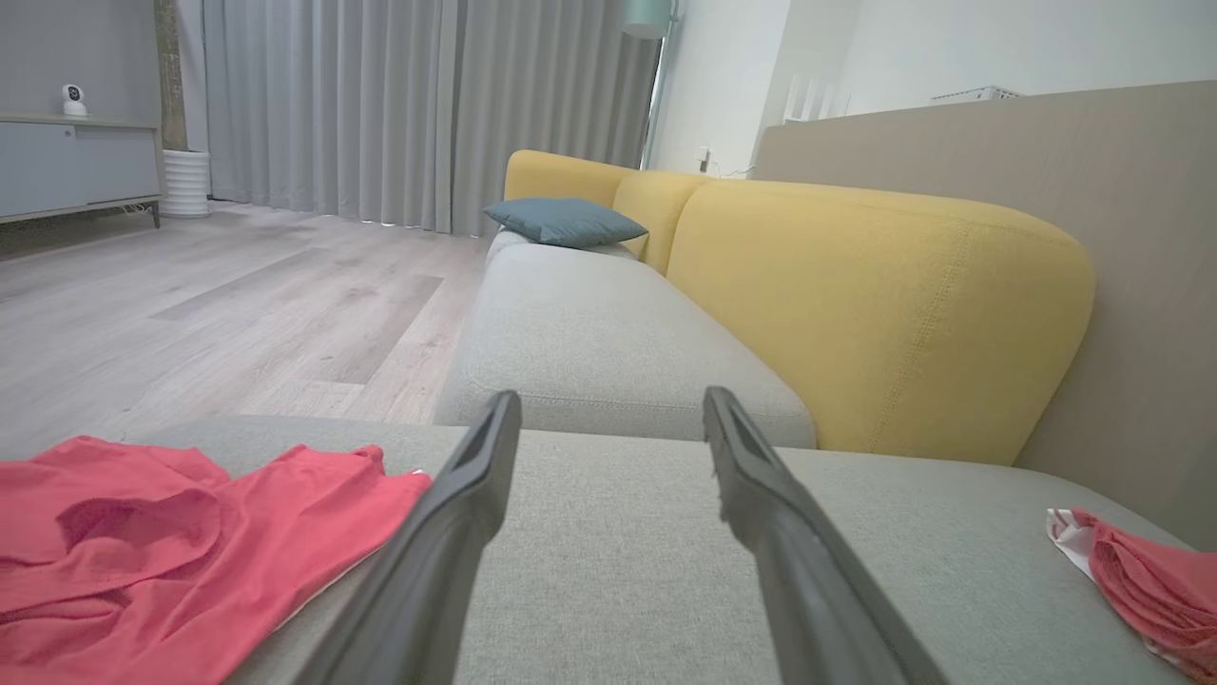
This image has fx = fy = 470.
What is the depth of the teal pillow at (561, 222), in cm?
182.1
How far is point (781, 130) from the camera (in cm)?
164.4
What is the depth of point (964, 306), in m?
0.598
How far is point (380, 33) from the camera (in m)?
3.001
